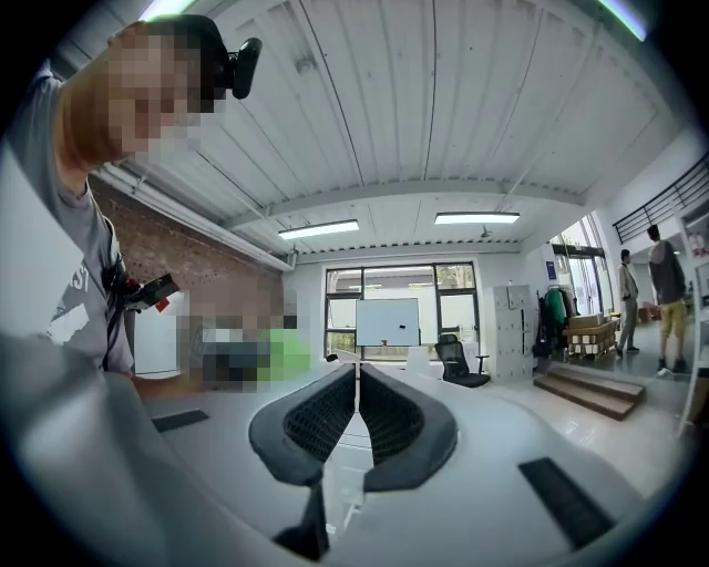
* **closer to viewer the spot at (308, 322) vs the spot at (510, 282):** The spot at (510, 282)
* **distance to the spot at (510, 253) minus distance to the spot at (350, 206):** 0.79m
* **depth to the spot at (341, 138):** 1.26m
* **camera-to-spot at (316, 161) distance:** 1.50m
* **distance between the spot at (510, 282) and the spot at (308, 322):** 4.42m
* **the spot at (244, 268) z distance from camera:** 2.98m
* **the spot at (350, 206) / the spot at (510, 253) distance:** 3.81m
